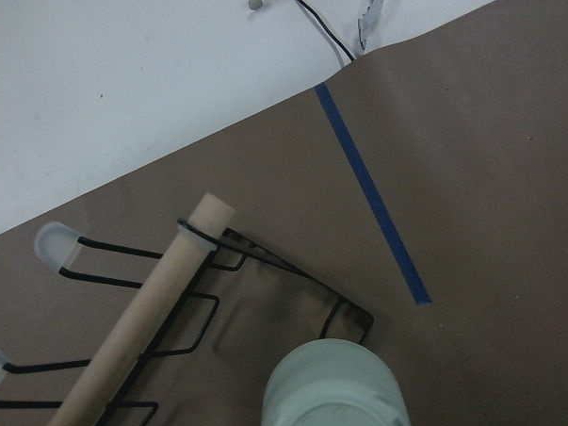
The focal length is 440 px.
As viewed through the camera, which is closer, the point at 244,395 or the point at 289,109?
the point at 244,395

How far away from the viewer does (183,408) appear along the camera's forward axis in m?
0.33

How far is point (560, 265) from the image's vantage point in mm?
295

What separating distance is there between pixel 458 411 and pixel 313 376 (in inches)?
6.44

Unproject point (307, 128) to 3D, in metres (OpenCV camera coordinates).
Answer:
(0.019, -0.069, 0.361)

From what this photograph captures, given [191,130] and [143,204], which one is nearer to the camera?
[143,204]

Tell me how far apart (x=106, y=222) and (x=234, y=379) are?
173mm

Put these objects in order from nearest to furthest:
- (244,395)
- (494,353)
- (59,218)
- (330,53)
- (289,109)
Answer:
(494,353)
(244,395)
(289,109)
(59,218)
(330,53)

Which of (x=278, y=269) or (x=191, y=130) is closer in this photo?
(x=278, y=269)

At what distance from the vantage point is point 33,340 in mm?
371

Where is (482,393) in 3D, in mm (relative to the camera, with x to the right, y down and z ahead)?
(132, 119, 288)

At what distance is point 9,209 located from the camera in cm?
53.8

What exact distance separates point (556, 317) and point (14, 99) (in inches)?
25.52

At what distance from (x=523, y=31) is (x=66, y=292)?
1.405ft

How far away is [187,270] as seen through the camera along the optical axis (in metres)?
0.16

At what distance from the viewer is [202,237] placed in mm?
163

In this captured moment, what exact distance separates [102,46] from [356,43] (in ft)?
1.07

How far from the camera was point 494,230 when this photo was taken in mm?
309

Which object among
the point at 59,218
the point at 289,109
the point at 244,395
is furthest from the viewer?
the point at 59,218

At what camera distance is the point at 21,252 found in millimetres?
395

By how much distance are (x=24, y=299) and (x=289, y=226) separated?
0.24m

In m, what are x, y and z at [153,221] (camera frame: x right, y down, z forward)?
(-0.111, 0.008, 0.373)

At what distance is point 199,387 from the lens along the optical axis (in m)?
0.33
